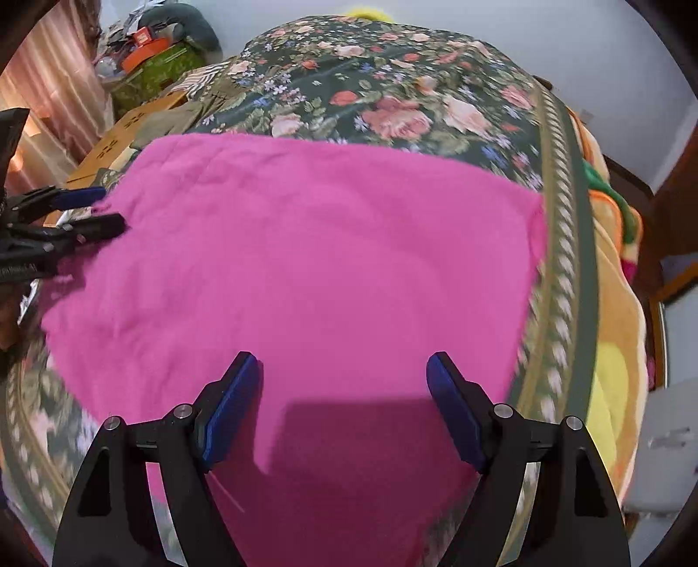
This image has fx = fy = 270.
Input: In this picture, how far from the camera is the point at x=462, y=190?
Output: 16.3 cm
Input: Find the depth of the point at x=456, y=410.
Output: 8.1 cm
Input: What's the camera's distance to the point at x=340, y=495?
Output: 9.3 cm
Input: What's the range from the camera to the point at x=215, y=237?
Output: 15.2 cm
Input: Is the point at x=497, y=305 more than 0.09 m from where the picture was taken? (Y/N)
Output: Y
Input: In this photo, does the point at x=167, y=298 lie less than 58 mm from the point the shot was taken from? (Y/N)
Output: N
